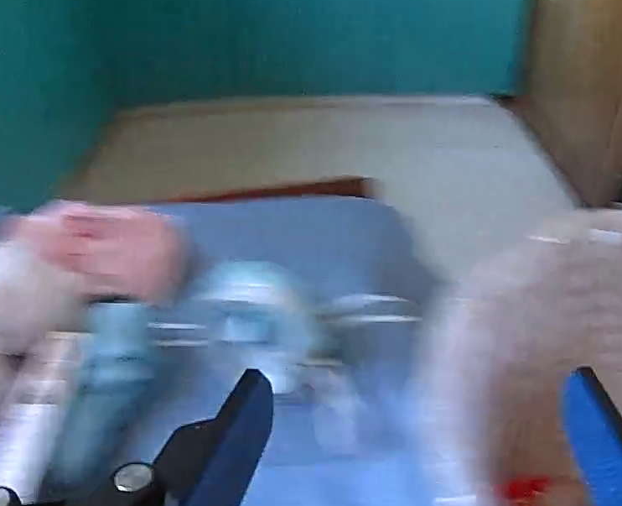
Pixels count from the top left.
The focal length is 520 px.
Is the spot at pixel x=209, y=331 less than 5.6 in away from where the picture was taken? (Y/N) N
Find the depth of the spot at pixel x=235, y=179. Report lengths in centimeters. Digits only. 127.3
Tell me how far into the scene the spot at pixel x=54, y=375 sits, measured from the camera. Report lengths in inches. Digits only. 8.8
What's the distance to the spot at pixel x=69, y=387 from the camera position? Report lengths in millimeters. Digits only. 227
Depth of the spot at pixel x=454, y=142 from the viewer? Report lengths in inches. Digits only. 54.6
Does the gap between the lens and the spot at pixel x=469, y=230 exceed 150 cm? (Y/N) N
